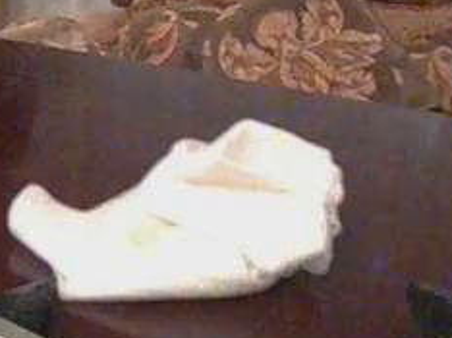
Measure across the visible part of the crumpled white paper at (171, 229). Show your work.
Actual size ≈ 9.8 cm
Edges: (49, 265), (342, 179)
Size in the image = √((342 − 49)² + (265 − 179)²) = 305 px
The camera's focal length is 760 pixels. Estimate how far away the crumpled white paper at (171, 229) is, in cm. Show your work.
Distance = focal length × actual size ÷ size in the image = 760 × 9.8 ÷ 305 = 24.4 cm
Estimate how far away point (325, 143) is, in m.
0.360
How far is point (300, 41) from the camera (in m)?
1.370
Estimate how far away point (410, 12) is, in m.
1.583
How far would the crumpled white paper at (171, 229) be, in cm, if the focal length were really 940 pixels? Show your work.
Distance = focal length × actual size ÷ size in the image = 940 × 9.8 ÷ 305 = 30.2 cm
